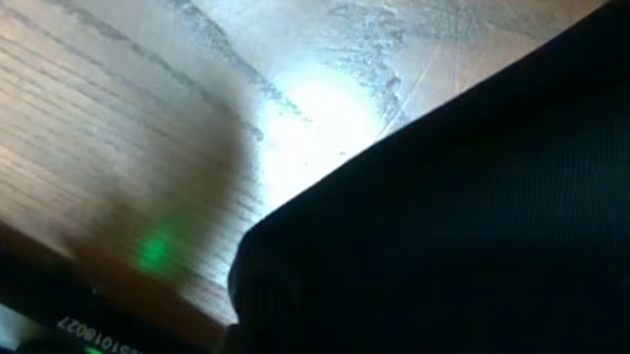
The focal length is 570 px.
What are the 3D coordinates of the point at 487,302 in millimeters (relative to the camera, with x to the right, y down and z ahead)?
(41, 30, 140)

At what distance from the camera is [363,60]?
18.3 cm

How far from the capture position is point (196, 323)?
0.265 meters

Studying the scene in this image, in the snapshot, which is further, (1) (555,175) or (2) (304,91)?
(2) (304,91)

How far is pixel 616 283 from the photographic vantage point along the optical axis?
0.470 feet

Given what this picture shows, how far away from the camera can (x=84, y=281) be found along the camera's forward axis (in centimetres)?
26.0

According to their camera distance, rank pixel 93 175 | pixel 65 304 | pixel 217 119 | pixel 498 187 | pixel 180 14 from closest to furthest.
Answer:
pixel 498 187, pixel 180 14, pixel 217 119, pixel 93 175, pixel 65 304

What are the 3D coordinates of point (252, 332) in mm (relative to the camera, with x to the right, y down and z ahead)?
(-10, 24, 90)

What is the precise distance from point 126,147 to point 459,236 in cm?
13.4

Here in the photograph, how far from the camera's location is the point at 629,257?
14.3 cm

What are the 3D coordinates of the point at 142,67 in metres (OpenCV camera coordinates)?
(-0.061, -0.039, 0.194)

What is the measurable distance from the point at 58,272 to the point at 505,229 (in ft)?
0.677

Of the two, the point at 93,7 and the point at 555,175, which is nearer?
the point at 555,175

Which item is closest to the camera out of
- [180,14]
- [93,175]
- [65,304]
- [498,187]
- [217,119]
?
[498,187]

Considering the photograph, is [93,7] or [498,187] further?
[93,7]

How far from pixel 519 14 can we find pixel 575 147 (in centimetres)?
4.9

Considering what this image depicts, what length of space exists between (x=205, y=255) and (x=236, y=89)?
0.081 metres

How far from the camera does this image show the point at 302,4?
0.175m

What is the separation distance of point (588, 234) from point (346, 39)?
0.088 meters

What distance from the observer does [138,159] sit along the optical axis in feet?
0.712

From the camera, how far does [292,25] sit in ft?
0.587

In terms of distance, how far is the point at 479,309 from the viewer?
0.458 ft
